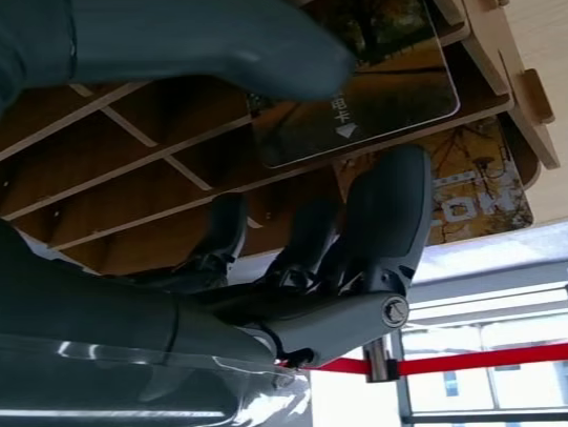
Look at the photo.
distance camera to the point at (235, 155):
0.151m
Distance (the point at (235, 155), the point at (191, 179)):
0.016m
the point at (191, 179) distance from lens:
0.151m
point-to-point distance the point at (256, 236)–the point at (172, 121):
0.051m
